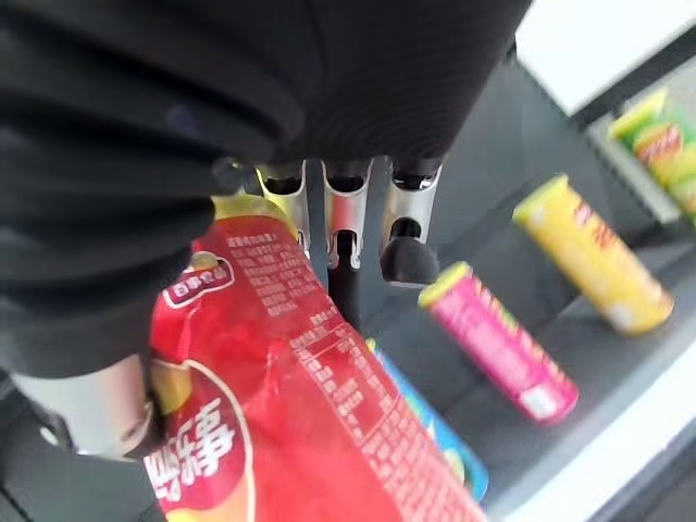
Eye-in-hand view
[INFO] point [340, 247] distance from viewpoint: 15 centimeters
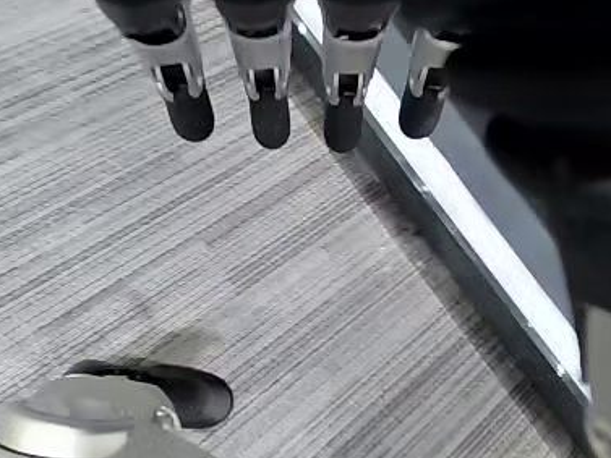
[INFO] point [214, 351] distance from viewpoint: 61 centimeters
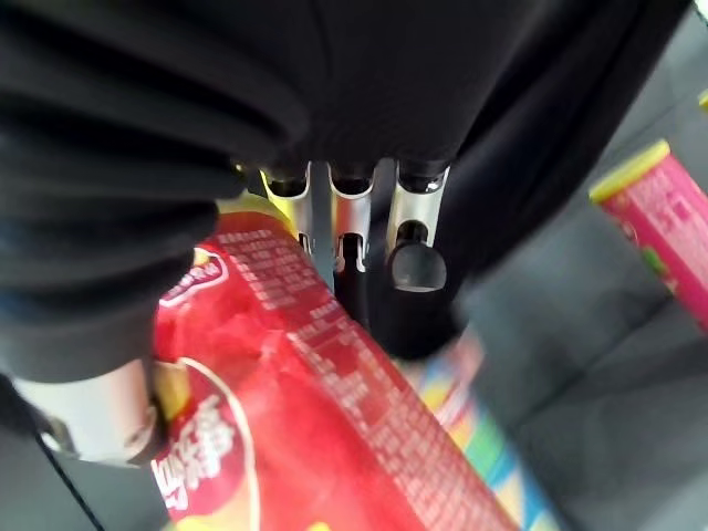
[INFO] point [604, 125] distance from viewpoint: 22 centimeters
